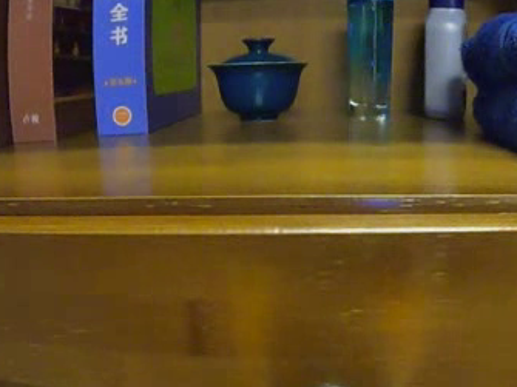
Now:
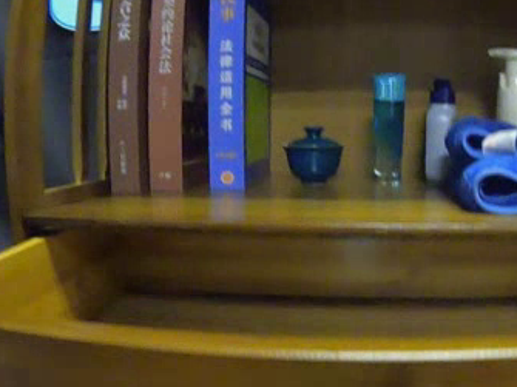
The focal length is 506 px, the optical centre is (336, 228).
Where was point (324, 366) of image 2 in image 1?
moved
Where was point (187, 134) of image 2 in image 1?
[64, 57]
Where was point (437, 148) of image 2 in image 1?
[443, 68]
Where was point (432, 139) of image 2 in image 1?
[436, 55]
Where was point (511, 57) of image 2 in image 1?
out of view
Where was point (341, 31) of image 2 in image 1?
out of view
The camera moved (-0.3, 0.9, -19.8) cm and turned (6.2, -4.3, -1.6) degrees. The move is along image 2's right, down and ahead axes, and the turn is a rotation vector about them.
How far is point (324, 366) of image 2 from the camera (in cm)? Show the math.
Same point in image 1: it moved, so can't triangulate
Depth ≈ 15.6 cm
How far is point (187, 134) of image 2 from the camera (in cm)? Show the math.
Same point in image 1: (64, 57)
Lens distortion: too large to triangulate
Depth ≈ 52.4 cm
